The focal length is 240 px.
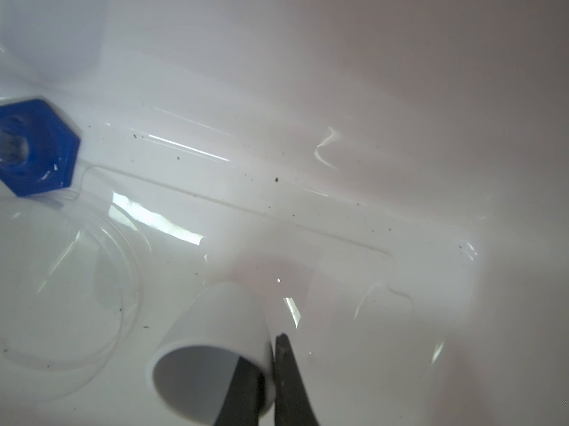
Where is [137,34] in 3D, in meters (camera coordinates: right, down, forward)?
(-0.069, -0.078, 0.106)

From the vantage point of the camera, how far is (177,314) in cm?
12.5

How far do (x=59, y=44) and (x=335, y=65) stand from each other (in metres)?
0.132

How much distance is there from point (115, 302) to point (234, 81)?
12.4cm

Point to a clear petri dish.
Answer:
[46,280]

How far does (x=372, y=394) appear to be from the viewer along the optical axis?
15.1cm

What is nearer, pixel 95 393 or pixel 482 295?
pixel 95 393

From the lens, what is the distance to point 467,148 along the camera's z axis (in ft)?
0.466

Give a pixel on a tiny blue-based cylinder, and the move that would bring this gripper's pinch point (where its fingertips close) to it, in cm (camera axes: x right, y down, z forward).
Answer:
(35, 147), offset (-10.4, -7.8, 0.5)

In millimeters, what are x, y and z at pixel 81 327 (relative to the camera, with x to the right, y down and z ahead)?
(-108, 57, 117)

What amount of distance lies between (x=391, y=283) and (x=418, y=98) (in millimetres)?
96

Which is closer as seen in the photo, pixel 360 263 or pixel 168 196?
pixel 168 196

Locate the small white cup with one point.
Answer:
[219, 332]

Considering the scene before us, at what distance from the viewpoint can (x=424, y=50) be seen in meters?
0.130

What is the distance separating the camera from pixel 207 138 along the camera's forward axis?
0.117 metres

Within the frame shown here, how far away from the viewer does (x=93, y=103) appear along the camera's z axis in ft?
0.349

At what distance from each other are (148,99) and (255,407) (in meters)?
0.125

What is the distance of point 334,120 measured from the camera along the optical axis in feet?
0.416

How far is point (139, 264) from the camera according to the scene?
0.391 feet
